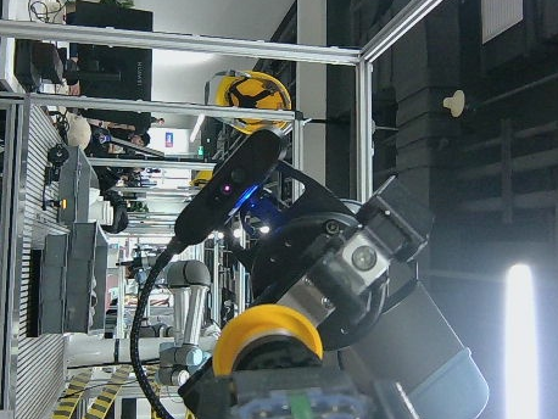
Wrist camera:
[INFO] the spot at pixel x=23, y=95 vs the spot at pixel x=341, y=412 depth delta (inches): 58.7
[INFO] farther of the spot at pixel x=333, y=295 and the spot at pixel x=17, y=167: spot at pixel x=17, y=167
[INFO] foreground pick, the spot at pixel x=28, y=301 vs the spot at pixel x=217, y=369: spot at pixel x=217, y=369
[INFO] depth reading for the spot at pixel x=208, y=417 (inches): 5.6
